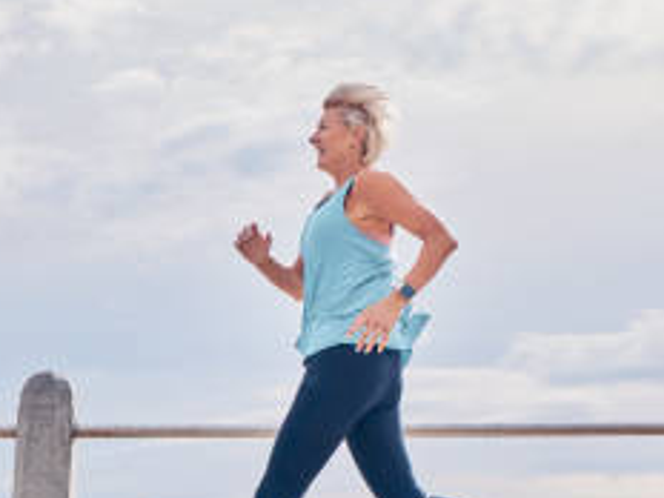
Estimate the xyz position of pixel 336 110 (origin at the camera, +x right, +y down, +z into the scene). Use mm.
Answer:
(16, -461, 4808)

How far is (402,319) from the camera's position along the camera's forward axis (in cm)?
462

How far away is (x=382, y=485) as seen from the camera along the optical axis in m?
4.62

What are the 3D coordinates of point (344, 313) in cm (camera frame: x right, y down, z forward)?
(4, 20, 453)

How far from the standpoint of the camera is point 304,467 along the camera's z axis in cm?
447

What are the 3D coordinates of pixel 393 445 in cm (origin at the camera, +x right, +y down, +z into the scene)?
(20, 63, 463)

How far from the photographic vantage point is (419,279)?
4.46 metres

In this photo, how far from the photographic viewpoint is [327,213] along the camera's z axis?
4.65 m

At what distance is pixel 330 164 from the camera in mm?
4806

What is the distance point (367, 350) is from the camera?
445 cm

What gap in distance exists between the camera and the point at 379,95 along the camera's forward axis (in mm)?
4831

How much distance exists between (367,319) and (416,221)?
1.14 ft

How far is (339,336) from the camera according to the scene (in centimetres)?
448
